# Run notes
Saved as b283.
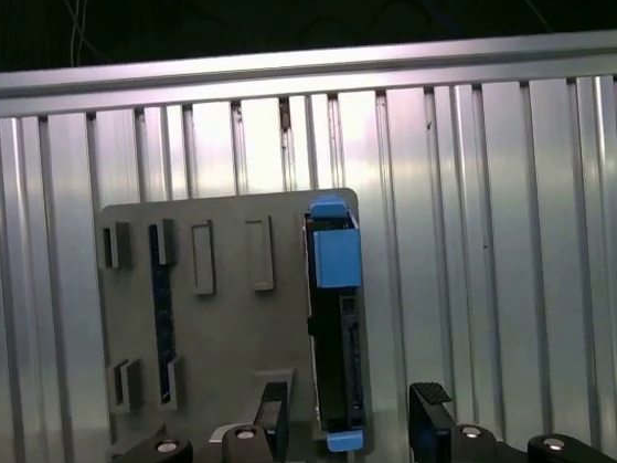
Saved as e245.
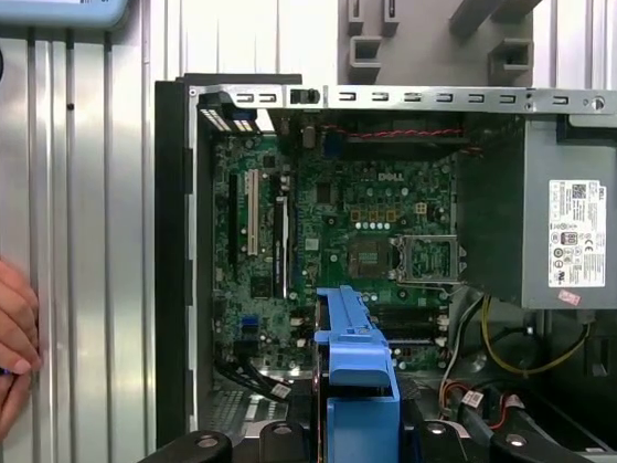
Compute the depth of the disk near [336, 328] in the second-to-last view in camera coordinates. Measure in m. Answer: 0.204m
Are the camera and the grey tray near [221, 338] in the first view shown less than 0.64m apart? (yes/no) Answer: yes
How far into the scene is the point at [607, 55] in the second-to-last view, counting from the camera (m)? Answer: 0.353m
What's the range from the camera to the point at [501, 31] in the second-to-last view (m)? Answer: 1.167m
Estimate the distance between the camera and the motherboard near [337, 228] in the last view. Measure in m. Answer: 0.451m
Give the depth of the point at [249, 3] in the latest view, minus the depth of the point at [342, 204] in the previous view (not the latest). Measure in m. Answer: 0.272m
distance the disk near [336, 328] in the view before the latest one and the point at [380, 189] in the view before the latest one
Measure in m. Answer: 0.180m
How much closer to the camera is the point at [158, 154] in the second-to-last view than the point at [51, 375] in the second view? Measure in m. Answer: 0.114m
